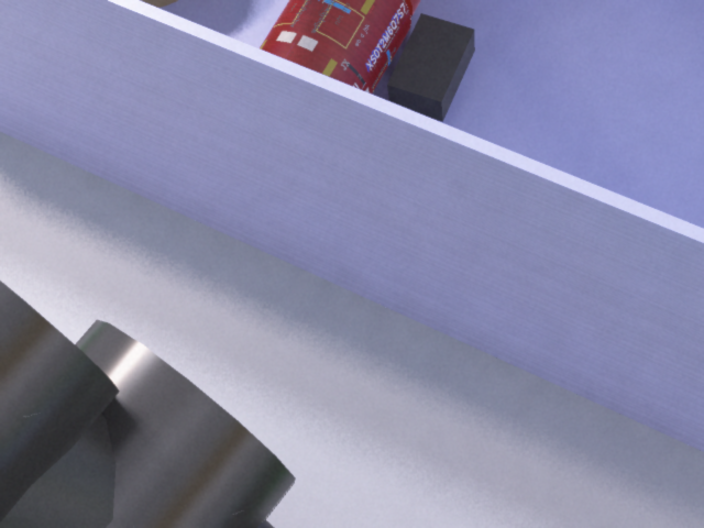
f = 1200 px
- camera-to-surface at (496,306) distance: 566 mm.
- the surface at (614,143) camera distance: 673 mm.
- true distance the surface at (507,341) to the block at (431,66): 172 mm.
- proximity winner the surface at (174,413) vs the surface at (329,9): The surface at (174,413).
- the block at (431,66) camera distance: 678 mm.
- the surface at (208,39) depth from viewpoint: 466 mm.
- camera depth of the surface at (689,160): 664 mm.
